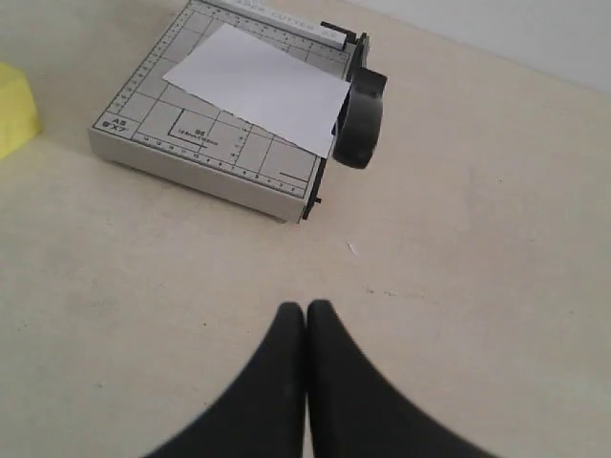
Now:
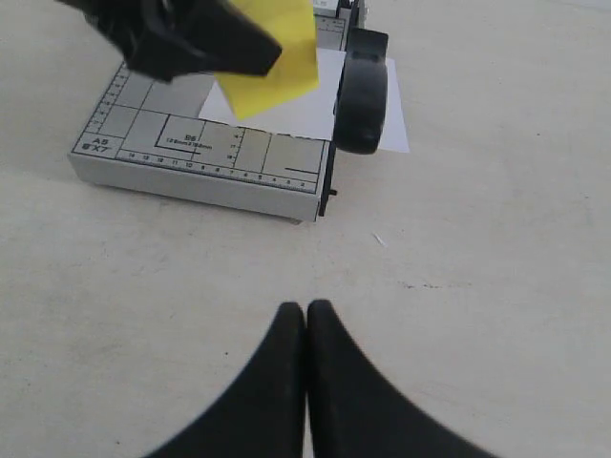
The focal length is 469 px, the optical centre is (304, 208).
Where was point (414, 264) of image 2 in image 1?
[378, 274]
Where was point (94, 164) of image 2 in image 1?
[110, 141]
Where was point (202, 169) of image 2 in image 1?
[207, 161]
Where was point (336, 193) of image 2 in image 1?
[320, 201]
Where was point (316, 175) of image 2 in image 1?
[306, 182]
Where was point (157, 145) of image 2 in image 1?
[169, 134]
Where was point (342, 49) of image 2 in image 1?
[344, 78]
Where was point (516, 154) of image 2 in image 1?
[479, 193]
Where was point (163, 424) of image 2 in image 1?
[142, 376]
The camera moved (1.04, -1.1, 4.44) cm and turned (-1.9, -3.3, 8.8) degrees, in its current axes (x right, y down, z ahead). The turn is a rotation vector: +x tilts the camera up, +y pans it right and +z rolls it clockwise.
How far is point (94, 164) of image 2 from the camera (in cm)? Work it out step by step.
Match in image 1: (110, 141)
Lens distortion: small
Corrected for the turn = (110, 141) rotated by (1.9, 3.3, -8.8) degrees = (131, 155)
Shift in x = 131 - 94 = 37 px
Pixels from centre = 131 - 304 = -173 px
Depth = (focal length * move right - pixels from centre * move ahead) / shift = (469 * 1.04 - (-173) * 4.44) / 37 = (487.76 - (-768.12)) / 37 = 1255.88 / 37 = 33.9 cm
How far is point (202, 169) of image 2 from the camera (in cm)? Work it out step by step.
Match in image 1: (207, 161)
Lens distortion: small
Corrected for the turn = (207, 161) rotated by (1.9, 3.3, -8.8) degrees = (227, 159)
Shift in x = 227 - 202 = 25 px
Pixels from centre = 227 - 304 = -77 px
Depth = (focal length * move right - pixels from centre * move ahead) / shift = (469 * 1.04 - (-77) * 4.44) / 25 = (487.76 - (-341.88)) / 25 = 829.64 / 25 = 33.2 cm
